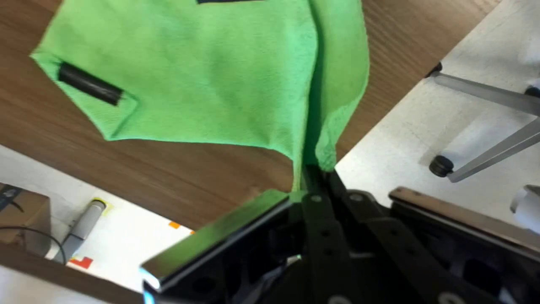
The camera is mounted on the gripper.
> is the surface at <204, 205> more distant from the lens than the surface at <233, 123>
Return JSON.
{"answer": true}
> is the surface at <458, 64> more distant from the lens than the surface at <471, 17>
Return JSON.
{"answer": true}
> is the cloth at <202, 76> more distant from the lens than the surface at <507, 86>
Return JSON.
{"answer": false}
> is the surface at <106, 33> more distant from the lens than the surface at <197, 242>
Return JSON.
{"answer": true}
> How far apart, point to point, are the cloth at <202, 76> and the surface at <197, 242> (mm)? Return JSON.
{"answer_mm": 174}
